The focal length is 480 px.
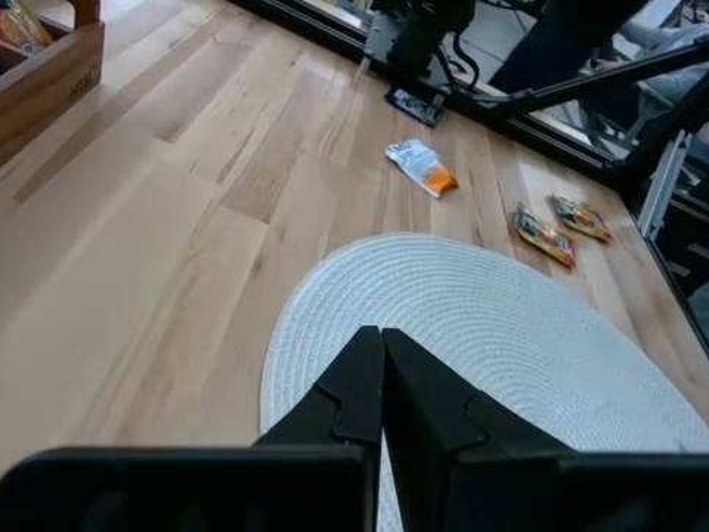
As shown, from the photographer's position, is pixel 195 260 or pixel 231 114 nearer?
pixel 195 260

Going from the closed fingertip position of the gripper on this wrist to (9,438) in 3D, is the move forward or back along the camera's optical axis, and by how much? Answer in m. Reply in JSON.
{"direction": "forward", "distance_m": 0.079}

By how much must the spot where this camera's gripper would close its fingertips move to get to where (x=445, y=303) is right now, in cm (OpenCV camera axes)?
(6.0, 0.8, 25.2)

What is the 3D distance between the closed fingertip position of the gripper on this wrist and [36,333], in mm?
194

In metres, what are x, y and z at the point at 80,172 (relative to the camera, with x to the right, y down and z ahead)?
(-0.176, -0.060, 0.301)

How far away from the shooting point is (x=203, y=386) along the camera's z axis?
9.40 inches

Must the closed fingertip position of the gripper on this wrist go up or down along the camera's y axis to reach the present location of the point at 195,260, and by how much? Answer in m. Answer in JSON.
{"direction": "up", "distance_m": 0.023}

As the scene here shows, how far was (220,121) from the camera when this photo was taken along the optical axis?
406 millimetres

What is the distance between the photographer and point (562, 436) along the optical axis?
31.8cm

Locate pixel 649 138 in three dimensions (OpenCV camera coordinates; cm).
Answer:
(40.1, -17.4, 65.6)

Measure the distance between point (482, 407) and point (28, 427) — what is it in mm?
203

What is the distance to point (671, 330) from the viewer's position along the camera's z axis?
19.14 inches

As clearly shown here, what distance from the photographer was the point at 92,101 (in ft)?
1.162

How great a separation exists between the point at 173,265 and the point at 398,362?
0.750 ft

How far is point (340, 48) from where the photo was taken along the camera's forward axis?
622 millimetres

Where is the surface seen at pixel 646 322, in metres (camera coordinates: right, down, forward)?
(0.289, 0.056, 0.476)

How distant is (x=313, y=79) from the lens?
540 millimetres

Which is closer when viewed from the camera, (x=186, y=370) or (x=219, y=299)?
(x=186, y=370)

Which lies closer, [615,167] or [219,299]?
[219,299]

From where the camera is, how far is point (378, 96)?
1.915 ft

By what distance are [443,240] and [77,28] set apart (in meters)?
0.324

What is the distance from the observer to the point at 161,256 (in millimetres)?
284

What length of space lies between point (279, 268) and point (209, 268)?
0.155 feet

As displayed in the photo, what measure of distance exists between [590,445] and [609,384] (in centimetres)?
7.5

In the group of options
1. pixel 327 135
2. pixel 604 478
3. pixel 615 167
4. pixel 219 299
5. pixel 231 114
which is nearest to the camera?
pixel 604 478

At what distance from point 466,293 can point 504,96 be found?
40.2 centimetres

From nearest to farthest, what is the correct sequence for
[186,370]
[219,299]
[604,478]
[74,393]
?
[604,478]
[74,393]
[186,370]
[219,299]
